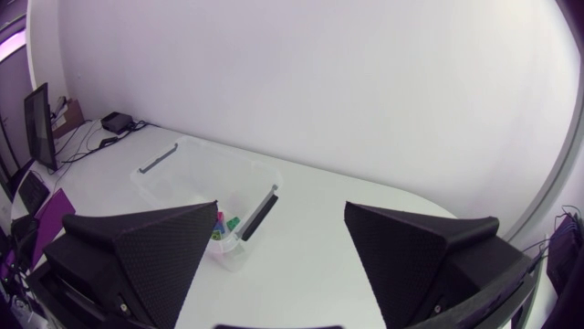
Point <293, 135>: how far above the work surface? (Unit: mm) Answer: It's 95 mm up.
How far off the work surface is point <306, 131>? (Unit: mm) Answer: It's 121 mm up.
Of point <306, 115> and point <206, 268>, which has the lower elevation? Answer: It's point <206, 268>.
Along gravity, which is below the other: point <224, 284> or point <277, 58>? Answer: It's point <224, 284>.
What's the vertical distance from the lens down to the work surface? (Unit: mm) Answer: It's 428 mm up.
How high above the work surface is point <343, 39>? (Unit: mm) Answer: It's 399 mm up.
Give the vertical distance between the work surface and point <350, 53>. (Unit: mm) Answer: It's 367 mm up.
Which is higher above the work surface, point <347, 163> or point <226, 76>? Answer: Point <226, 76> is higher.
